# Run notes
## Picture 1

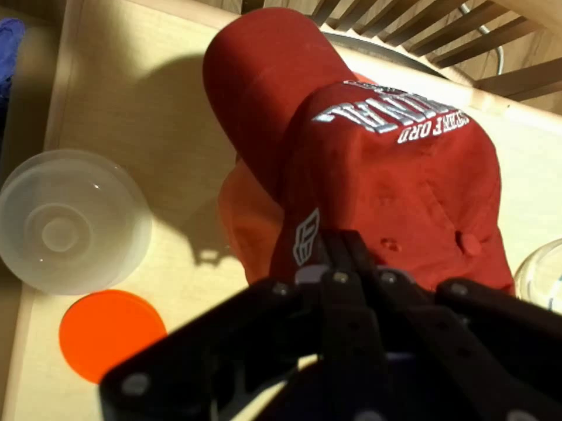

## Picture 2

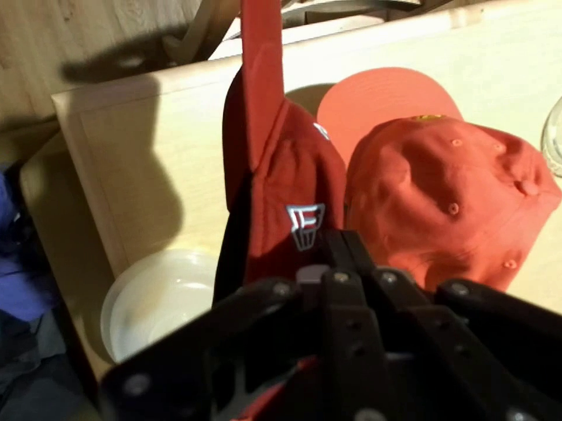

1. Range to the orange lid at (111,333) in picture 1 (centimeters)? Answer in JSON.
{"value_cm": 60.1}
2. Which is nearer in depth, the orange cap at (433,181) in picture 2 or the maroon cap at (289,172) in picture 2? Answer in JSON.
{"value": "maroon cap"}
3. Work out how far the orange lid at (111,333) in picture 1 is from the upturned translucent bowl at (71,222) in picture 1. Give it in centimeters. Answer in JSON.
{"value_cm": 18.5}
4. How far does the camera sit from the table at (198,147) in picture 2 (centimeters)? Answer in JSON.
{"value_cm": 54.0}
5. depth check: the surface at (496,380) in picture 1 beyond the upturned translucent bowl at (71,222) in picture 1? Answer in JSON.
{"value": false}
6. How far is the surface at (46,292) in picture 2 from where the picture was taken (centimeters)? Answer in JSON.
{"value_cm": 69.8}
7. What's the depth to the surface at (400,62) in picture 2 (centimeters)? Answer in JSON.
{"value_cm": 59.9}
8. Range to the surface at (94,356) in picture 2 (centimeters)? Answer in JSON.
{"value_cm": 68.5}
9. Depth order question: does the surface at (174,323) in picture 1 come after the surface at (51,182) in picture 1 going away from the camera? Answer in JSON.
{"value": true}
